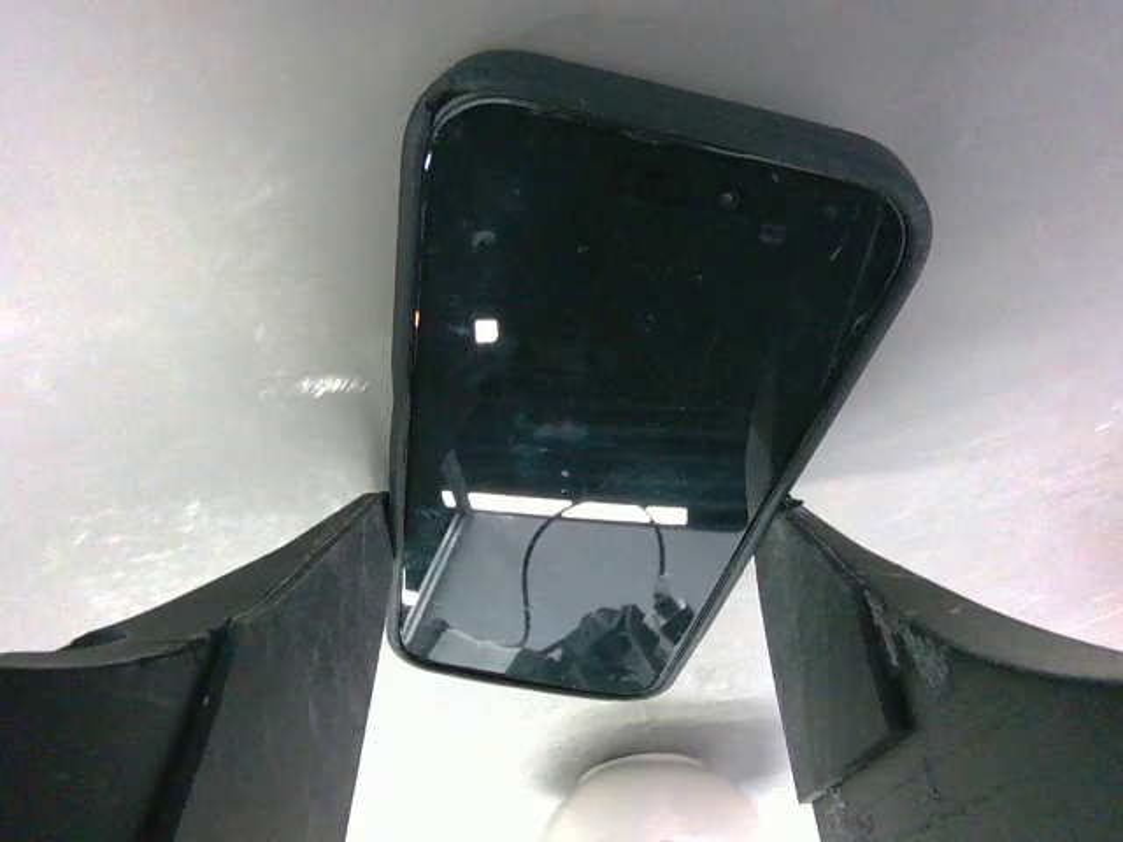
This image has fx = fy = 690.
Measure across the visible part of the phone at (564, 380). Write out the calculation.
Actual size ~ 7.9 cm
Edge pixels: (396, 339), (816, 443)
Apparent size = sqrt((816 - 396)**2 + (443 - 339)**2) = 433 px
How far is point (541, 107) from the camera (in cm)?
9.0
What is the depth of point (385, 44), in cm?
9.3
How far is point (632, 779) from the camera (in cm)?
24.0
